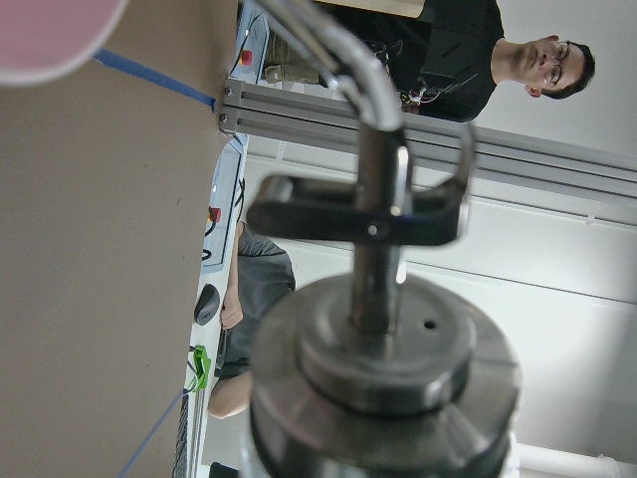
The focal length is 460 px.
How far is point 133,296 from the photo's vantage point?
1.404 ft

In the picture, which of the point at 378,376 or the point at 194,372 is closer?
the point at 378,376

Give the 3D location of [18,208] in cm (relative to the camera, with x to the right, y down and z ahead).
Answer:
(-16.2, -1.6, 24.8)

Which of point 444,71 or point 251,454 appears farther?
point 444,71

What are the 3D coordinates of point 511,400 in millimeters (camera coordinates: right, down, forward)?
(57, 49, 137)

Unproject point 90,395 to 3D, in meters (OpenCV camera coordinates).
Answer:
(-0.188, 0.129, 0.375)

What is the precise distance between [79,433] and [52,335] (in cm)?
11.6

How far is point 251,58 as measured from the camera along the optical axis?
924 millimetres

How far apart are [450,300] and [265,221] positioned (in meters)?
0.072

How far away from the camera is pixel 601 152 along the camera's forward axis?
0.550m

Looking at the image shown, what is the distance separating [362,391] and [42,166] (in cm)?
23.1

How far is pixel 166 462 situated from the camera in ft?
2.175

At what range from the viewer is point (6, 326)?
0.257 m

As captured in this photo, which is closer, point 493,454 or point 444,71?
point 493,454

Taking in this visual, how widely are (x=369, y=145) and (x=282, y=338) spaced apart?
7.2cm

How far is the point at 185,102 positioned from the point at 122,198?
0.144 metres

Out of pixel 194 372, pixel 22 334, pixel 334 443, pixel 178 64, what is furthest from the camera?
pixel 194 372

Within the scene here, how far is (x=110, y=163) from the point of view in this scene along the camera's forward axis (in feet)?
1.112

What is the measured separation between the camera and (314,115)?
56.5 centimetres

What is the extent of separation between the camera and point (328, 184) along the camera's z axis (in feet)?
0.493

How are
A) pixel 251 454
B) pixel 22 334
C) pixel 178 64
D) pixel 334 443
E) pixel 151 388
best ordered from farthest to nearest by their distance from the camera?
1. pixel 151 388
2. pixel 178 64
3. pixel 22 334
4. pixel 251 454
5. pixel 334 443

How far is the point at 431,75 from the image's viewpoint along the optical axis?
1.181 meters

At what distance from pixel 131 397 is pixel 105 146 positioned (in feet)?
0.899
